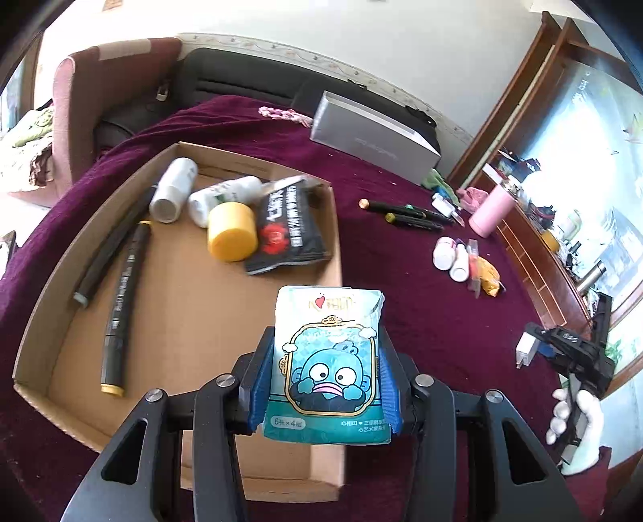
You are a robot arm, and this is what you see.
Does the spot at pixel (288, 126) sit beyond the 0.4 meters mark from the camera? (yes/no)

yes

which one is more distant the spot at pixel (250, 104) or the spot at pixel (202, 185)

the spot at pixel (250, 104)

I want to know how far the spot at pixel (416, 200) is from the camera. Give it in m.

approximately 0.474 meters

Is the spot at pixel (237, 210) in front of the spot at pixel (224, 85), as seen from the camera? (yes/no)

yes

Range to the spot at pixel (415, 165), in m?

approximately 0.497 meters

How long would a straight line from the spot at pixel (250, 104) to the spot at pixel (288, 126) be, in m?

approximately 0.159 meters

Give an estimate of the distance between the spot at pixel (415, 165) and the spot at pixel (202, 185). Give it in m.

approximately 0.454 meters

